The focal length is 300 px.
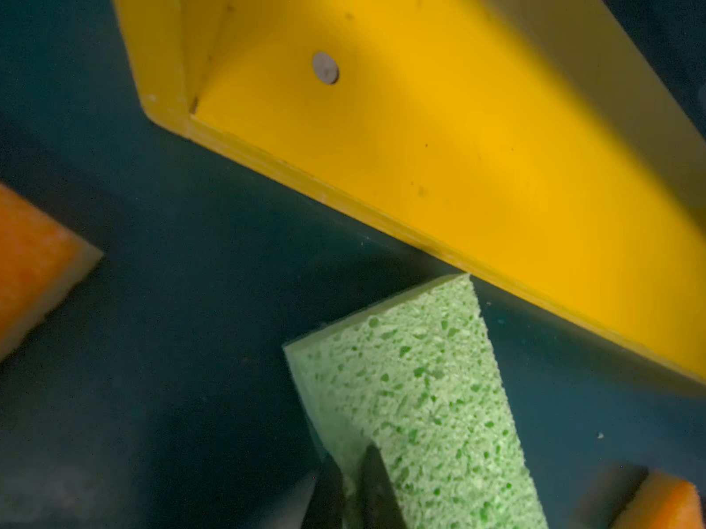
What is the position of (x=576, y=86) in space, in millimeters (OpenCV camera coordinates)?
(131, -96, 186)

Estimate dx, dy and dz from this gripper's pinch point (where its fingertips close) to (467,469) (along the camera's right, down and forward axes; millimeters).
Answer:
(39, 3, 3)

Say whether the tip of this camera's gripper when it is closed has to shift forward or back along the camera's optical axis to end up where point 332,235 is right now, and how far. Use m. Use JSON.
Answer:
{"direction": "forward", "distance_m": 0.023}

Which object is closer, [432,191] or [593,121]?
[432,191]

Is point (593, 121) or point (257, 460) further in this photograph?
point (593, 121)

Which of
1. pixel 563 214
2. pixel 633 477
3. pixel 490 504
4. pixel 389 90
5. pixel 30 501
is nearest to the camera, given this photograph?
pixel 30 501

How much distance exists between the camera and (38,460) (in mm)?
66

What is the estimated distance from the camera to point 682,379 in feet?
0.776

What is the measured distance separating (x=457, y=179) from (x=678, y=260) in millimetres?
224

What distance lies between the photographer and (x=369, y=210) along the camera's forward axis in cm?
11.0

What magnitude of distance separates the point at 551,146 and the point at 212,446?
7.90 inches

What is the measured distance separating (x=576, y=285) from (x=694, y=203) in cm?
19.7

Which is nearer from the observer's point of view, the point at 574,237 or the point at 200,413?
the point at 200,413

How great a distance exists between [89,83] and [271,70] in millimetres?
49

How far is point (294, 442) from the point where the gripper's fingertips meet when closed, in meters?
0.019

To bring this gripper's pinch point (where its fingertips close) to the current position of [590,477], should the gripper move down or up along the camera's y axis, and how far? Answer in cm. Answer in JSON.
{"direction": "down", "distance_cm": 5.7}

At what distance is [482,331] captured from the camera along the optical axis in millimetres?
104

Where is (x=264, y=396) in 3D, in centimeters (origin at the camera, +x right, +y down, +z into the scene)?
(-2.8, 4.0, 9.1)

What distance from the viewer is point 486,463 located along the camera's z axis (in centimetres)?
9.4

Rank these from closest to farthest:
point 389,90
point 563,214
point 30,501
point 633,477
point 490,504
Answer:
point 30,501 < point 490,504 < point 389,90 < point 563,214 < point 633,477

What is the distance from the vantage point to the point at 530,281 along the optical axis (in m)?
0.144

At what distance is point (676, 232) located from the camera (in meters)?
0.230

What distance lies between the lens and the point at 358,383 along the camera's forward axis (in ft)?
0.274

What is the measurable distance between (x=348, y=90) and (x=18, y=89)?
0.089m

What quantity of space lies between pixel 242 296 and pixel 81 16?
8.2cm

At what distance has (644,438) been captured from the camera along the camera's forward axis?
0.652 ft

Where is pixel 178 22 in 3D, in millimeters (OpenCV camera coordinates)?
(-34, -43, 61)
